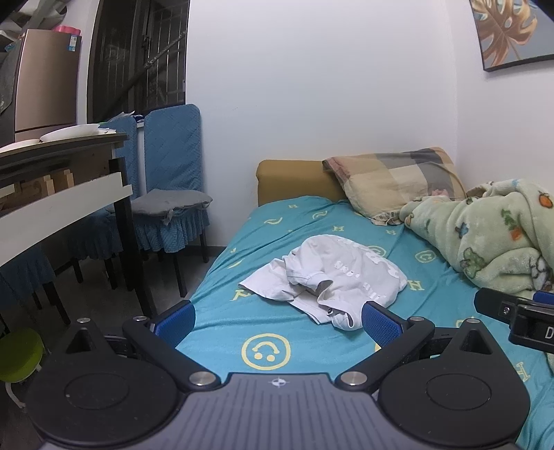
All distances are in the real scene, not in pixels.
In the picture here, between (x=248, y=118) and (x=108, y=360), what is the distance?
1368mm

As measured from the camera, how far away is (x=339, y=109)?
1.168 metres

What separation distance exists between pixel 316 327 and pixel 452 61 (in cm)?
159.7

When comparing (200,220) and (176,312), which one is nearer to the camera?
(176,312)

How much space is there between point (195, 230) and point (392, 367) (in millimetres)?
1285

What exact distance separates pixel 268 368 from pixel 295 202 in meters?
0.843

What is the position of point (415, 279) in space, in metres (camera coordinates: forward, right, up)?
(0.560, 0.333, -0.089)

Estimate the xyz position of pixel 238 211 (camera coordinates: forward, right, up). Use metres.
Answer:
(1.434, -0.219, 0.173)

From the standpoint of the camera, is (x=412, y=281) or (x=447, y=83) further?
(x=447, y=83)

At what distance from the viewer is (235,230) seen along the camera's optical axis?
1.479 meters

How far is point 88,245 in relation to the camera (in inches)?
43.40

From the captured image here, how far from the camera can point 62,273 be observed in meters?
1.273

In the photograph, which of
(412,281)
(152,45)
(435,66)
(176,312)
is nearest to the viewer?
(176,312)

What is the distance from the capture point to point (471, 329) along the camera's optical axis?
0.249ft

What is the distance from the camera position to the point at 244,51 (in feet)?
3.592

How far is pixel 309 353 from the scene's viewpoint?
0.370 metres

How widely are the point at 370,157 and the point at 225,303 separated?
3.104ft

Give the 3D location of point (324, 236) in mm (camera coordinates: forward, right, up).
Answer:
(565, 102, 12)

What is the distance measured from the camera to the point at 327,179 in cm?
116.2

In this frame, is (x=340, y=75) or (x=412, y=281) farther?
(x=340, y=75)

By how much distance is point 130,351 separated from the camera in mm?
82

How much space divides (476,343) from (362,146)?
132.2 centimetres

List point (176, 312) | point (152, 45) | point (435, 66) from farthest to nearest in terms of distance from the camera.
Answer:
point (152, 45) > point (435, 66) > point (176, 312)
